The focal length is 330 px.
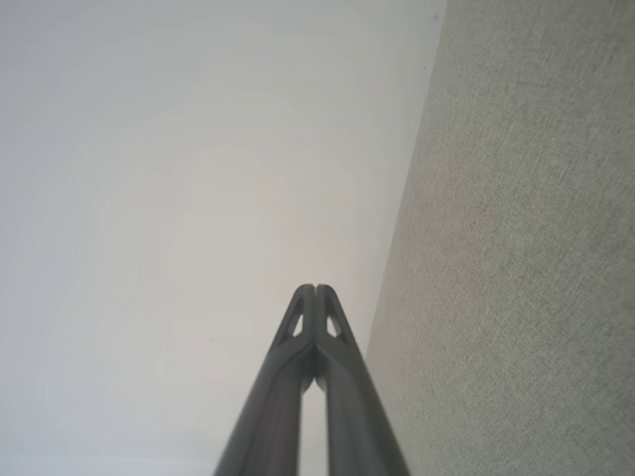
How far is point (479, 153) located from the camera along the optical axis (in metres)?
0.230

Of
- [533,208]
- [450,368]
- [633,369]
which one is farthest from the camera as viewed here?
[450,368]

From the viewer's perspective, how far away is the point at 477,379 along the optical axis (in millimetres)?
222

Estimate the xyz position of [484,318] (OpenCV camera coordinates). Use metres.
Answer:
(0.109, 0.053, 0.215)

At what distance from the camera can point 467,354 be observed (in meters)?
0.234

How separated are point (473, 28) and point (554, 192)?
0.164m

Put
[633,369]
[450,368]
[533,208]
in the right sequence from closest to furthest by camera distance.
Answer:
[633,369] → [533,208] → [450,368]

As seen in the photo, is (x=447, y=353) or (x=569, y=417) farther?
(x=447, y=353)

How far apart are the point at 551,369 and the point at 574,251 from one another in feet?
0.198

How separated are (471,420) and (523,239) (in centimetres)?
13.3

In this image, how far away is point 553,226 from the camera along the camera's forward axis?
6.36 inches

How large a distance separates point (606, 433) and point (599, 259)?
0.073 m

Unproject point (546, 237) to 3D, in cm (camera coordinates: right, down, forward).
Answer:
(11.6, 0.0, 16.6)

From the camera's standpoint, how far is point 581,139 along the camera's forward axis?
0.482 feet

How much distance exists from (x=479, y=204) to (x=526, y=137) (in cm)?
5.5

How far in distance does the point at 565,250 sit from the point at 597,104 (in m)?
0.065

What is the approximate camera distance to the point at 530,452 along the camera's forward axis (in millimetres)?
174

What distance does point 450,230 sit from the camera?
0.266 m

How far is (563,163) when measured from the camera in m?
0.156

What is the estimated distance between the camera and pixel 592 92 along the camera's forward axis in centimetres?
14.1

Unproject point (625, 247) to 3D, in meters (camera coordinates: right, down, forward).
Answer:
(0.122, 0.004, 0.127)

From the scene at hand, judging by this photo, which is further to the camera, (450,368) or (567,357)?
(450,368)
